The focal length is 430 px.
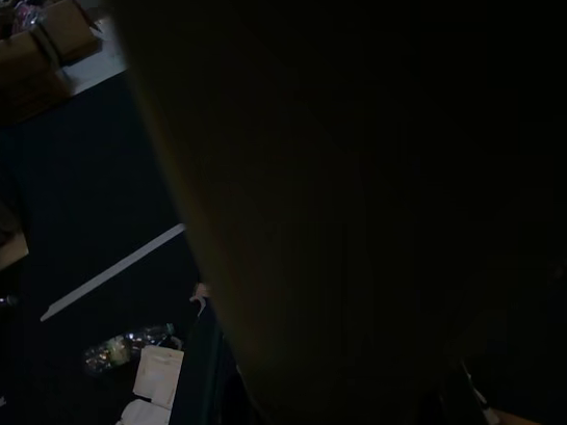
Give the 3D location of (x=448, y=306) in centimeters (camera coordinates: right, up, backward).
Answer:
(2.2, -1.2, -5.6)

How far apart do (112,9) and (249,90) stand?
0.015 metres

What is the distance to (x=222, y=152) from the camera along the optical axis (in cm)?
4.7

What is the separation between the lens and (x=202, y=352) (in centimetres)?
7.4

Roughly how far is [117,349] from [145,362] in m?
0.060

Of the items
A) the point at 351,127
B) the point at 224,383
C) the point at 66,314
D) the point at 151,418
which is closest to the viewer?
the point at 351,127

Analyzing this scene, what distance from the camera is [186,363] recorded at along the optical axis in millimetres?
74

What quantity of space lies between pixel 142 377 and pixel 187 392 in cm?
71.2

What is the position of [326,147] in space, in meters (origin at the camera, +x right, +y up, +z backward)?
(0.005, 0.007, -0.045)

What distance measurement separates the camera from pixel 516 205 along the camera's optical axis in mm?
49

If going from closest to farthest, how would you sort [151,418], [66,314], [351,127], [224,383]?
1. [351,127]
2. [224,383]
3. [151,418]
4. [66,314]

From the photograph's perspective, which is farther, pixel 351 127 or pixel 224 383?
pixel 224 383

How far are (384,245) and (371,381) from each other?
0.024 metres

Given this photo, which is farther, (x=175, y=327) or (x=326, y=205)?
(x=175, y=327)

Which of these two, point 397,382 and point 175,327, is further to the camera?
point 175,327

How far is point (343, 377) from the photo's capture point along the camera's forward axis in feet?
0.200

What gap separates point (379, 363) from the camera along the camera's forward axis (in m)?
0.059

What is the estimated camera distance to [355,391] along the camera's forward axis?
6.3 cm

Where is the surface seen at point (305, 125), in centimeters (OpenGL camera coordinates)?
(0.2, 0.9, -4.4)

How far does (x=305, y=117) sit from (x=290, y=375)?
4.0 cm

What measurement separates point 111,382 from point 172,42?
80.4 cm

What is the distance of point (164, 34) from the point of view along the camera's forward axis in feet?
0.133

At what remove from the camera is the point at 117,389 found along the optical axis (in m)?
0.715
